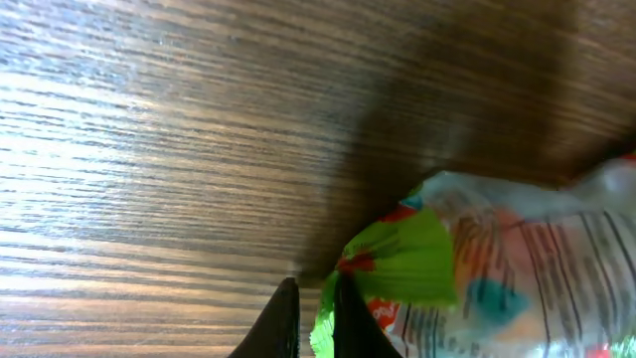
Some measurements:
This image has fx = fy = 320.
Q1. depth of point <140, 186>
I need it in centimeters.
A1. 7.3 cm.

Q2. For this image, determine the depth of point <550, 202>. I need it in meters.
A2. 0.093 m.

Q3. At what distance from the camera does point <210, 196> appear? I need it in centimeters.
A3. 7.8 cm.

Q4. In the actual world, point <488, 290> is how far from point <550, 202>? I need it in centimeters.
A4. 3.5 cm.

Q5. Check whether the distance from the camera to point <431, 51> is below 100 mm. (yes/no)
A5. Yes.

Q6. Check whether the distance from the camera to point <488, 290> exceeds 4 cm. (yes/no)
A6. Yes.

